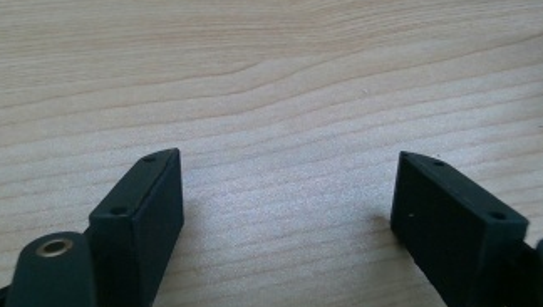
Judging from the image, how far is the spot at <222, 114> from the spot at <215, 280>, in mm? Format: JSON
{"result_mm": 56}

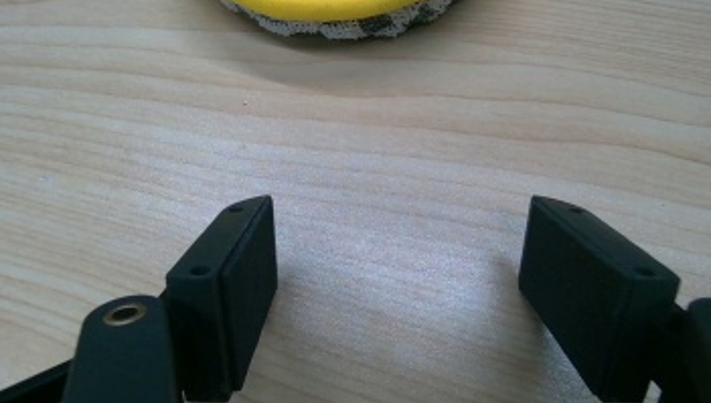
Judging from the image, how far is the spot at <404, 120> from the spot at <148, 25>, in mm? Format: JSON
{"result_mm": 98}

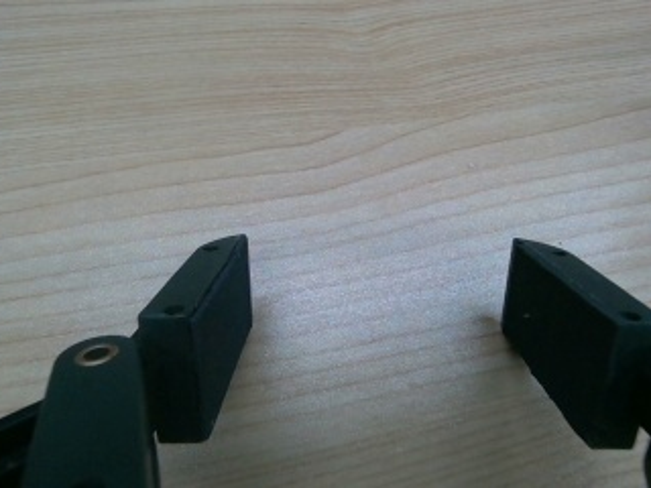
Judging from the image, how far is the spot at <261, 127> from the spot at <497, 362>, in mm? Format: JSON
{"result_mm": 97}

